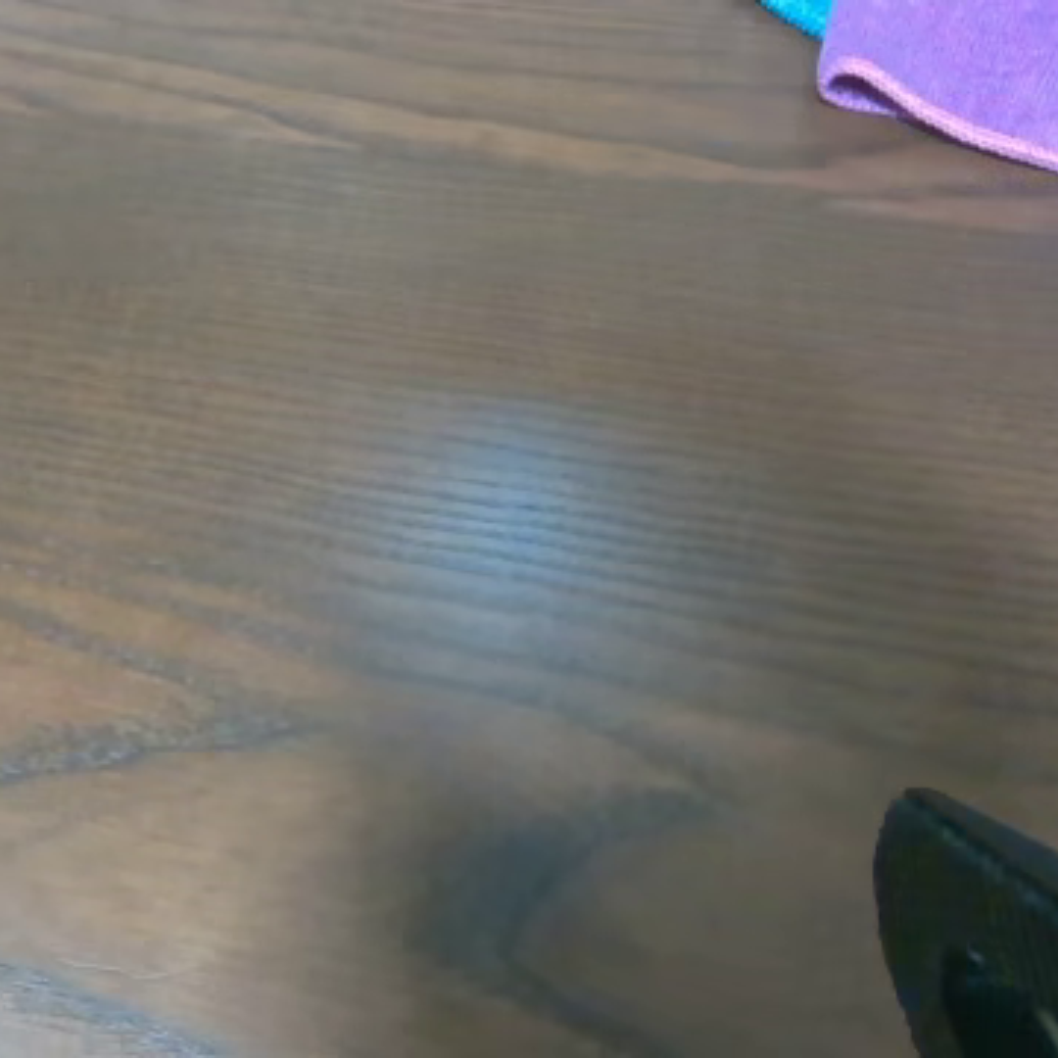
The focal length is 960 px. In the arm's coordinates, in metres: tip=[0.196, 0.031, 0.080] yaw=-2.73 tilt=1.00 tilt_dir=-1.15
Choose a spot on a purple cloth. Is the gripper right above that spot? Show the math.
Purple cloth: at (1018, 72)
Where the gripper would land: (401, 988)
Error right in the picture ≈ 0.178 m
Error up in the picture ≈ 0.239 m
Picture right, in the arm's axes = (cos(yaw), sin(yaw)) = (cos(-2.73), sin(-2.73)) = (-0.916, -0.400)
Picture up, in the arm's axes = (-sin(yaw), cos(yaw)) = (0.400, -0.916)
Move = error right × picture right + error up × picture up = 0.178 × (-0.916, -0.400) + 0.239 × (0.400, -0.916) = (-0.067, -0.290) m
Target = tip + move = (0.196, 0.031) + (-0.067, -0.290) = (0.129, -0.259) m
Distance to move = √((-0.067)² + (-0.290)²) = 0.298 m
Lined up (within 0.02 m)? 0.298 ≥ 0.02, so no
